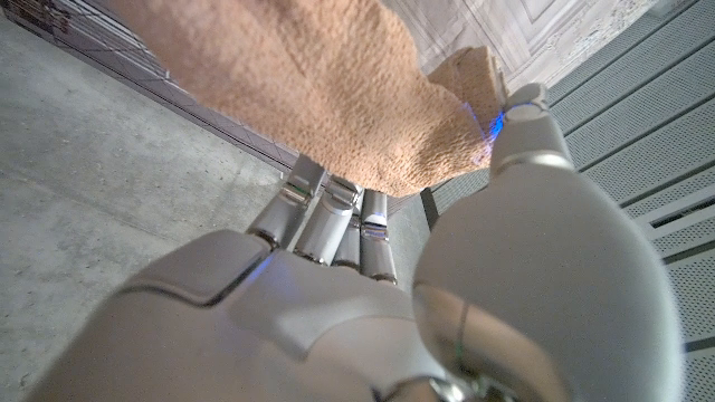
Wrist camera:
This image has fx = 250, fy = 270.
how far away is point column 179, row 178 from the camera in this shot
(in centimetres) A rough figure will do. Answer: Its depth is about 56cm.
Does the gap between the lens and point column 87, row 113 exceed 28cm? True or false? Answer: True.
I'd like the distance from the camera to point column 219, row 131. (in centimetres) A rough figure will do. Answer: Approximately 54cm.
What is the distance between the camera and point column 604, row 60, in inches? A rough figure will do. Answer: I'd estimate 45in.
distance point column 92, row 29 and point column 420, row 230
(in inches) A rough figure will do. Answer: That's roughly 52in.
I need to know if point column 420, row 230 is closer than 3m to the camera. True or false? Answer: True.
